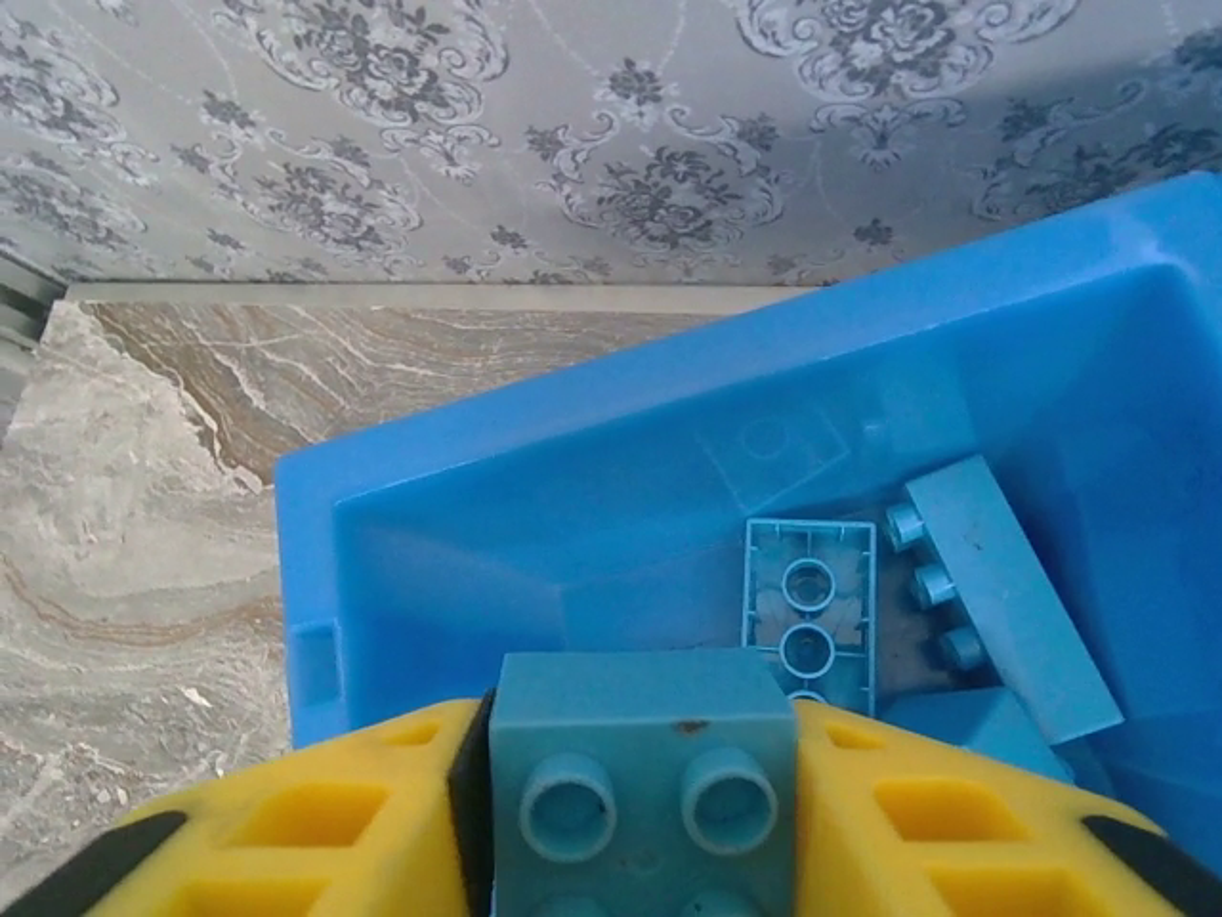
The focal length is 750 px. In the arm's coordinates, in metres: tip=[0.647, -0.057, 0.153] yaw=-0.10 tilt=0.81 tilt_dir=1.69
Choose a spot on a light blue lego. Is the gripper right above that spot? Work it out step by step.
Light blue lego: pixel (642, 765)
Going straight down, the gripper lands at: (630, 741)
Error right in the image ≈ 0.005 m
Error up in the image ≈ -0.002 m
Image right, in the arm's axes = (cos(yaw), sin(yaw)) = (cos(-0.10), sin(-0.10)) = (0.995, -0.100)
Image up, in the arm's axes = (-sin(yaw), cos(yaw)) = (0.100, 0.995)
Move = error right · image right + error up · image up = 0.005 · (0.995, -0.100) + (-0.002) · (0.100, 0.995) = (0.005, -0.002) m
Goal = tip + move = (0.647, -0.057) + (0.005, -0.002) = (0.652, -0.059) m
Length of the move = √(0.005² + (-0.002)²) = 0.005 m
Lined up (within 0.02 m)? 0.005 < 0.02, so yes
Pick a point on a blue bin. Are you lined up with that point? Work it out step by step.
Blue bin: pixel (562, 511)
Going straight down, the gripper lands at: (630, 741)
Error right in the image ≈ -0.023 m
Error up in the image ≈ 0.042 m
Image right, in the arm's axes = (cos(yaw), sin(yaw)) = (cos(-0.10), sin(-0.10)) = (0.995, -0.100)
Image up, in the arm's axes = (-sin(yaw), cos(yaw)) = (0.100, 0.995)
Move = error right · image right + error up · image up = -0.023 · (0.995, -0.100) + 0.042 · (0.100, 0.995) = (-0.019, 0.044) m
Goal = tip + move = (0.647, -0.057) + (-0.019, 0.044) = (0.628, -0.013) m
Length of the move = √((-0.019)² + 0.044²) = 0.048 m
Lined up (within 0.02 m)? 0.048 ≥ 0.02, so no
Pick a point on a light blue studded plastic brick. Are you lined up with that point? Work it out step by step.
Light blue studded plastic brick: pixel (808, 591)
Going straight down, the gripper lands at: (630, 741)
Error right in the image ≈ 0.024 m
Error up in the image ≈ 0.034 m
Image right, in the arm's axes = (cos(yaw), sin(yaw)) = (cos(-0.10), sin(-0.10)) = (0.995, -0.100)
Image up, in the arm's axes = (-sin(yaw), cos(yaw)) = (0.100, 0.995)
Move = error right · image right + error up · image up = 0.024 · (0.995, -0.100) + 0.034 · (0.100, 0.995) = (0.027, 0.031) m
Goal = tip + move = (0.647, -0.057) + (0.027, 0.031) = (0.674, -0.026) m
Length of the move = √(0.027² + 0.031²) = 0.041 m
Lined up (within 0.02 m)? 0.041 ≥ 0.02, so no
